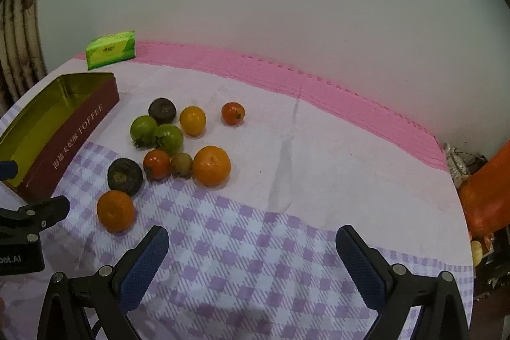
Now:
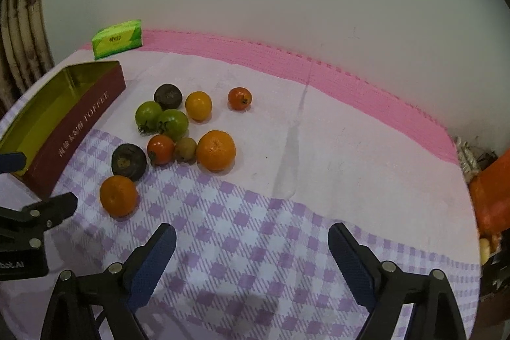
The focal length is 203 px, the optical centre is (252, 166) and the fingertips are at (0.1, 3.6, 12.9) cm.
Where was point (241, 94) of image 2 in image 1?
[234, 109]
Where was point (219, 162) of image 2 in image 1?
[215, 177]
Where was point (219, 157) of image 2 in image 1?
[215, 172]
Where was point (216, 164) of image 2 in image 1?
[211, 179]
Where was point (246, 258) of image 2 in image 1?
[244, 271]
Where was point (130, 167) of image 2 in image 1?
[127, 182]
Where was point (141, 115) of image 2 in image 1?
[136, 129]
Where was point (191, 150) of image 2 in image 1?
[187, 165]
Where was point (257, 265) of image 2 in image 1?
[255, 277]
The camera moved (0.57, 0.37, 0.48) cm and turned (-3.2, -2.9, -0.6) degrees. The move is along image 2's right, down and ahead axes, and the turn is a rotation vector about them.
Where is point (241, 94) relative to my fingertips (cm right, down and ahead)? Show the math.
Same point in image 1: (234, 109)
Lens distortion: small
Corrected for the turn = (234, 109) rotated by (3.2, 2.9, 0.6) degrees = (245, 97)
Disparity in x = 245 − 241 = 4 px, too small to triangulate
Estimated depth ≈ 26.0 cm
Right of the camera ≈ -1.5 cm
Down from the camera ≈ -9.6 cm
From the fingertips = (right, down, depth) − fingertips = (-1.5, -9.6, 26.0) − (0.1, 3.6, 12.9) = (-1.6, -13.2, 13.1) cm
Would closing now pinch that exact spot? no
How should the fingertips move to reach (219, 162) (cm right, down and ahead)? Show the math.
Same point in image 1: (215, 177)
Lens distortion: small
Corrected for the turn = (215, 177) rotated by (3.2, 2.9, 0.6) degrees = (226, 165)
Disparity in x = 226 − 219 = 7 px, too small to triangulate
Estimated depth ≈ 20.0 cm
Right of the camera = (x − centre x) × depth ÷ focal length = (219 − 252) × 20.0 ÷ 203 = -3.3 cm
Down from the camera = (y − centre y) × depth ÷ focal length = (162 − 166) × 20.0 ÷ 203 = -0.4 cm
From the fingertips = (right, down, depth) − fingertips = (-3.3, -0.4, 20.0) − (0.1, 3.6, 12.9) = (-3.4, -4.0, 7.1) cm
Would closing now pinch that exact spot? no
